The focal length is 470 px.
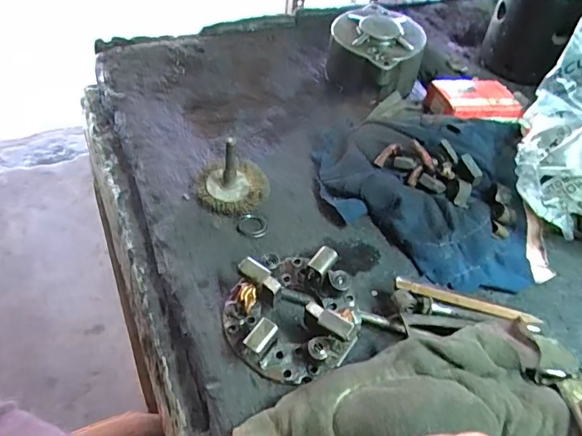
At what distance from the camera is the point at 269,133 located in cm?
36.1

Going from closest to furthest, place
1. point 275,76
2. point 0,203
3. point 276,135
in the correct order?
point 276,135 → point 275,76 → point 0,203

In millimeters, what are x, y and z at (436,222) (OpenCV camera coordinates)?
(92, 3, 295)

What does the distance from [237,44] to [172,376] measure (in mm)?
302

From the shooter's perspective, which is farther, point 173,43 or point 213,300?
point 173,43

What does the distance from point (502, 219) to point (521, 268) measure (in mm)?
32

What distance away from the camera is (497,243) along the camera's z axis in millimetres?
292

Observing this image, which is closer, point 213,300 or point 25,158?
point 213,300

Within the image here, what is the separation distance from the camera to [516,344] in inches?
8.71

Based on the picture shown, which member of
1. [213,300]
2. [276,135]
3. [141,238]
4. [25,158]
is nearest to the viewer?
[213,300]

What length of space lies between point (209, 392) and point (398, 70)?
0.282 m

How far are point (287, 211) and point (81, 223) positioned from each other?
1.206 metres

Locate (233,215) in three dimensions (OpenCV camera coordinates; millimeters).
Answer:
(-37, -1, 299)

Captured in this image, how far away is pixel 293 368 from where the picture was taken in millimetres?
228

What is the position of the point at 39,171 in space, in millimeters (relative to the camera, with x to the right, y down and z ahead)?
(-799, -147, 1483)

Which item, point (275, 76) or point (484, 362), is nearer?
point (484, 362)

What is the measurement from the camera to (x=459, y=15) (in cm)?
49.8

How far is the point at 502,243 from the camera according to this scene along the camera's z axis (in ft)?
0.961

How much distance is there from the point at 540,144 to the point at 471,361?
0.543ft

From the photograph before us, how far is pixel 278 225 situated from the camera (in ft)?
0.983

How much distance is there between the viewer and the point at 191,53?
41.1 centimetres

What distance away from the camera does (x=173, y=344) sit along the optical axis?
0.858 ft

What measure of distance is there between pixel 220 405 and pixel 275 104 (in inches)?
9.64
